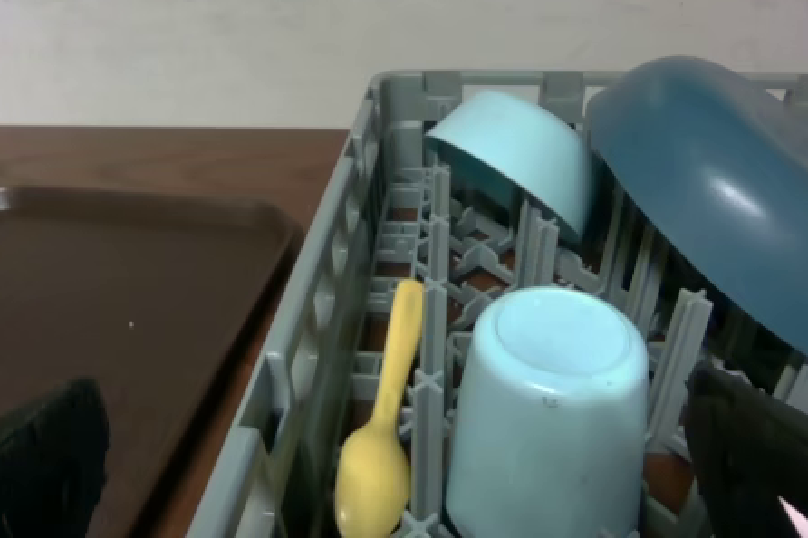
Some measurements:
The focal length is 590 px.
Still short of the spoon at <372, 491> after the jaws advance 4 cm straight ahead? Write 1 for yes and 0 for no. 1
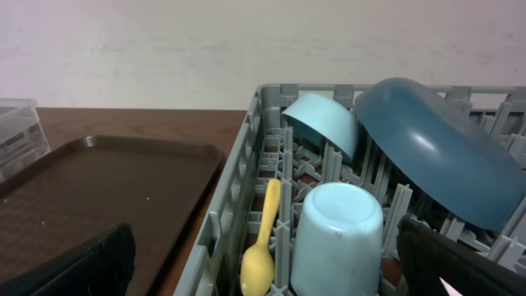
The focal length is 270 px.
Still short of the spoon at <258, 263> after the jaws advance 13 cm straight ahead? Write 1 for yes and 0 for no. 0
